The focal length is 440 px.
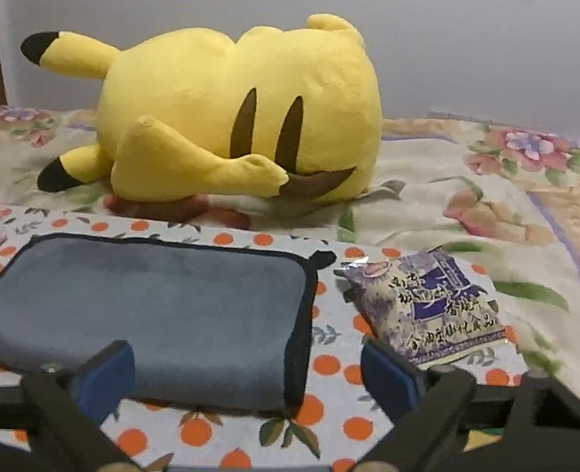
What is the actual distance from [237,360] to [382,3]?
145.0 cm

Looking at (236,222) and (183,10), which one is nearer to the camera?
(236,222)

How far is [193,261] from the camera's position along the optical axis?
0.415 meters

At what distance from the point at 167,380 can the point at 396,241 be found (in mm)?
333

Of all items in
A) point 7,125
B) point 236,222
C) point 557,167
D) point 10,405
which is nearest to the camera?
point 10,405

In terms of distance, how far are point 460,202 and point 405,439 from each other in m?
0.587

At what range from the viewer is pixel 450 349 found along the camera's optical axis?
32.9 centimetres

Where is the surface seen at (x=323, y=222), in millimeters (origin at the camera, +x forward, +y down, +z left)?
(563, -18, -44)

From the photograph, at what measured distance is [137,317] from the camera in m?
0.331

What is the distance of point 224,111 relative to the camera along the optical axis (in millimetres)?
515

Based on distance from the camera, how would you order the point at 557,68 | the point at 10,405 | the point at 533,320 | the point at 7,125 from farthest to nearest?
the point at 557,68 → the point at 7,125 → the point at 533,320 → the point at 10,405

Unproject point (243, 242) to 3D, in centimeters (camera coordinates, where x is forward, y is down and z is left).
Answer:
(46.3, 0.6, 5.0)

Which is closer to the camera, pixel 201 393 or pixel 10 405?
pixel 10 405

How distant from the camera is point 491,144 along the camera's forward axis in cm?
77.6

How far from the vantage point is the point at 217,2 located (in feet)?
4.650

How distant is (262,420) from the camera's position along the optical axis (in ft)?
0.900

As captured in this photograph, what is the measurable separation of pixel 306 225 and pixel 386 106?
1155 millimetres

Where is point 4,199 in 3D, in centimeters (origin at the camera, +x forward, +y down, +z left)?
(57.5, -6.0, 44.3)

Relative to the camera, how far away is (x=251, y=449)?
0.254 meters

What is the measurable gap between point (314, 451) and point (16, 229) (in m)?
0.436

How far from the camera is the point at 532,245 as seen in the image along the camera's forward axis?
517mm

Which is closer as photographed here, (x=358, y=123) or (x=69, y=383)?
(x=69, y=383)

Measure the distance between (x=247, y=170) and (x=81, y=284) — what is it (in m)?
0.221
